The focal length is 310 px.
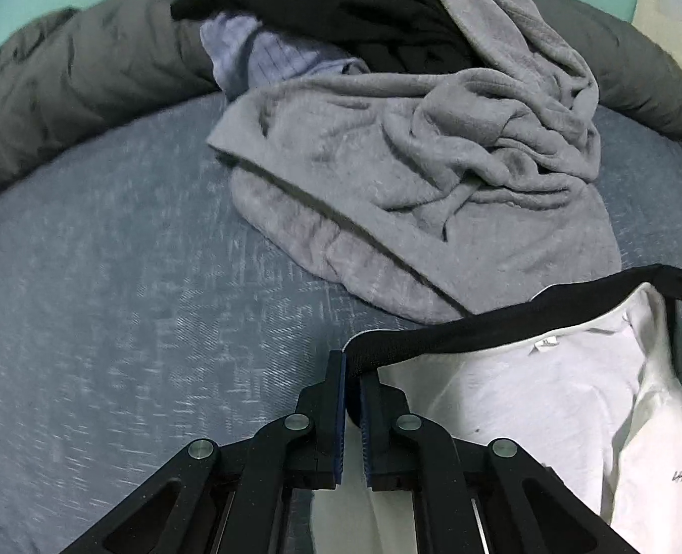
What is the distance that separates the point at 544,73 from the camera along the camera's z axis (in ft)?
0.834

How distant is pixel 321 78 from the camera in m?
0.263

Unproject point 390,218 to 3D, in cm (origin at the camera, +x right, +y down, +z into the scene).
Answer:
(2.9, -3.4, 17.8)

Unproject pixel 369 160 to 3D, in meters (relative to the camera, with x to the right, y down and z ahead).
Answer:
(0.020, -0.083, 0.211)

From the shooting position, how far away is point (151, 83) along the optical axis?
10.41 inches

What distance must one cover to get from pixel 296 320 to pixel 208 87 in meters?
0.307

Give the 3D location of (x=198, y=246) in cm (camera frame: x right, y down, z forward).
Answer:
(-10.3, -2.2, 20.9)

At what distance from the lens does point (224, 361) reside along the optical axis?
0.169 metres

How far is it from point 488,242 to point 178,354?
8.08 inches

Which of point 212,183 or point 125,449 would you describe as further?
point 212,183

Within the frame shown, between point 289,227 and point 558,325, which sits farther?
point 289,227

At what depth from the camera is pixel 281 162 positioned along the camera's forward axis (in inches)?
7.67

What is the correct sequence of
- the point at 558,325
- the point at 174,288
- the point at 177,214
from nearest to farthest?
1. the point at 558,325
2. the point at 174,288
3. the point at 177,214

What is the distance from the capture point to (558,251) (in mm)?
180

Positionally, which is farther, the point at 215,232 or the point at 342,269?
the point at 215,232

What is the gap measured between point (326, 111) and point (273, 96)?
2.33 inches

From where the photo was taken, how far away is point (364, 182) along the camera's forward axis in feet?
0.649

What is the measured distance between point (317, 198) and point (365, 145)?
70 mm

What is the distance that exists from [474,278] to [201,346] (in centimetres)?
16.5

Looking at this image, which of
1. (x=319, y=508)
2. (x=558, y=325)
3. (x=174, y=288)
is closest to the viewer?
(x=319, y=508)

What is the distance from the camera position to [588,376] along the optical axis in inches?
5.76

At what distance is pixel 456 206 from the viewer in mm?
197

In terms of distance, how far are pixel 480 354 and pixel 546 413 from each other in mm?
67
